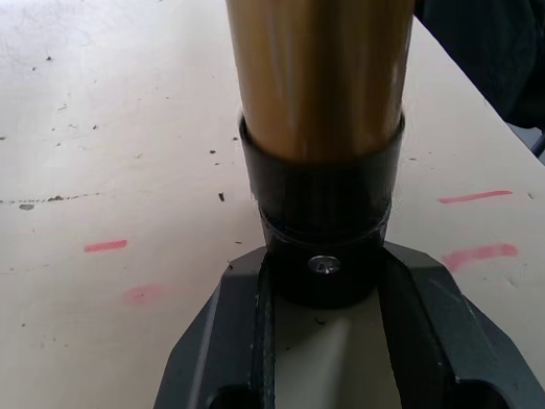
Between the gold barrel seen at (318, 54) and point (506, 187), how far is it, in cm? About 9.6 cm.
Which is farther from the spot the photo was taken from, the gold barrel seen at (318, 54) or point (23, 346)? Point (23, 346) is the more distant one.
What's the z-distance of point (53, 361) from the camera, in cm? That's 9.4 cm.
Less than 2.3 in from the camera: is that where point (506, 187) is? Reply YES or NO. NO
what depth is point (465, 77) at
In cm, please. I'd say 16.9 cm.
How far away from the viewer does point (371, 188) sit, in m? Depth: 0.071 m.
